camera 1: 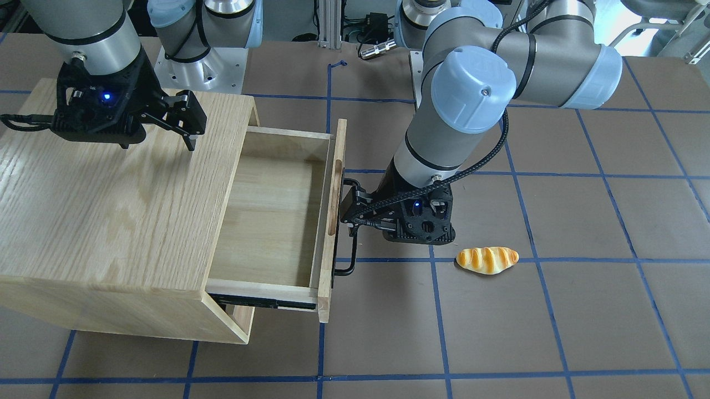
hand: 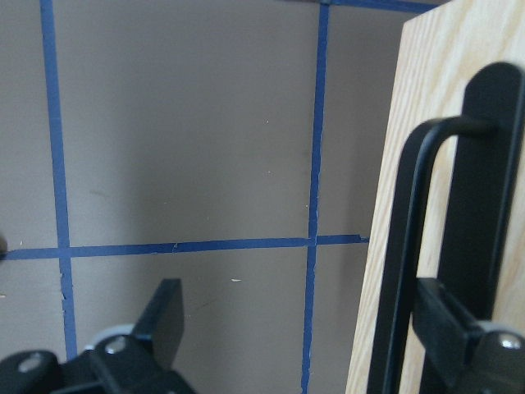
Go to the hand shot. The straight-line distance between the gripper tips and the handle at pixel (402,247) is 0.047 meters.
